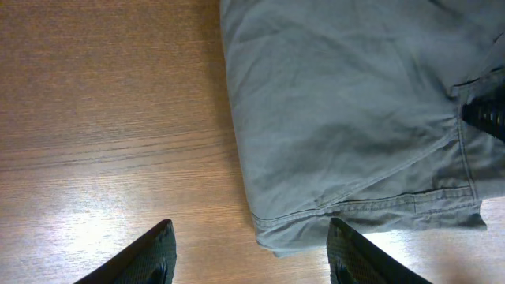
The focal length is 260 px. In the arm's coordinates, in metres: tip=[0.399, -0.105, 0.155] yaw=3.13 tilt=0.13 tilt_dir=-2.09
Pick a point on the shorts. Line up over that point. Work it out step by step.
Shorts: at (348, 118)
Spot straight below the gripper: (242, 129)
Offset right in the image: about 0.091 m
Offset up in the image: about 0.010 m
Image right, in the arm's axes = (cos(yaw), sin(yaw)) = (cos(3.13), sin(3.13)) = (-1.000, 0.012)
Image up, in the arm's axes = (-sin(yaw), cos(yaw)) = (-0.012, -1.000)
Move = offset right * image right + offset up * image up = 0.091 * (-1.000, 0.012) + 0.010 * (-0.012, -1.000) = (-0.091, -0.009) m
New position = tip + move = (0.399, -0.105) + (-0.091, -0.009) = (0.308, -0.114) m
Distance to move = sqrt((-0.091)^2 + (-0.009)^2) = 0.091 m
Lined up to begin with (within 0.02 m)? 0.091 >= 0.02, so no
